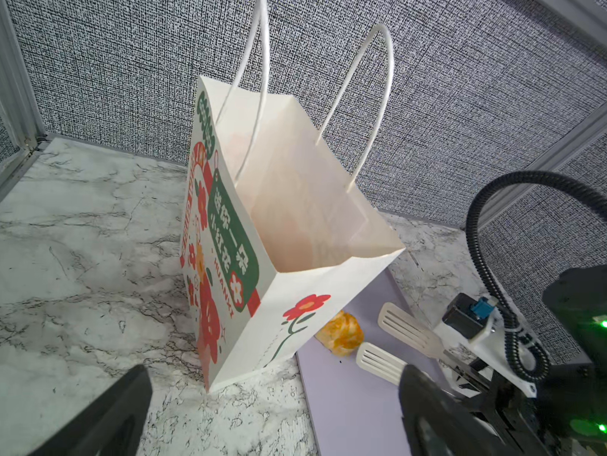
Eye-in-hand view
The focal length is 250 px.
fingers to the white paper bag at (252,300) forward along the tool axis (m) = 0.06
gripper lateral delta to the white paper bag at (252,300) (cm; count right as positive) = -1
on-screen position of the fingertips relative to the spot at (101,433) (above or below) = above
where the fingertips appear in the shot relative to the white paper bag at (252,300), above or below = below
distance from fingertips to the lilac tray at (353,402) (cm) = 34
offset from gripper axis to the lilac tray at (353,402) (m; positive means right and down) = [0.12, 0.28]
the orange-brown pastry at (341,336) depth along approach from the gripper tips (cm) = 21
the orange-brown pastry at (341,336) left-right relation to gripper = right
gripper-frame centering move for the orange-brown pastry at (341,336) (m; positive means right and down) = [0.11, 0.21]
